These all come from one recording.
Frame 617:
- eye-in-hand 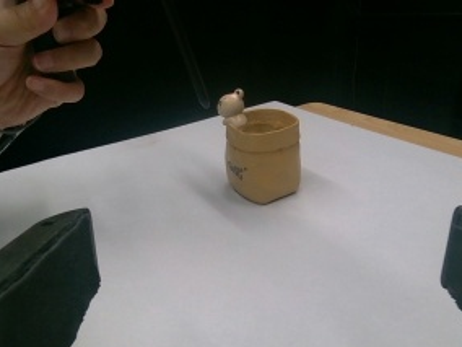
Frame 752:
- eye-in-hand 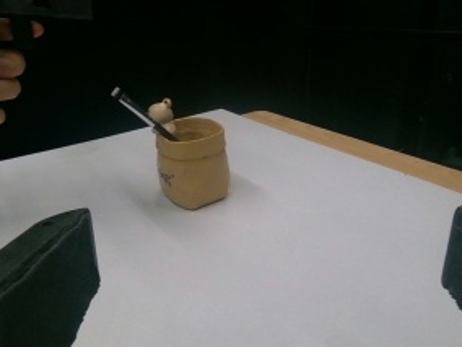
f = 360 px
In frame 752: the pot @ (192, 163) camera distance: 34.8 cm
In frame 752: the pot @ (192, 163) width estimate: 7.3 cm
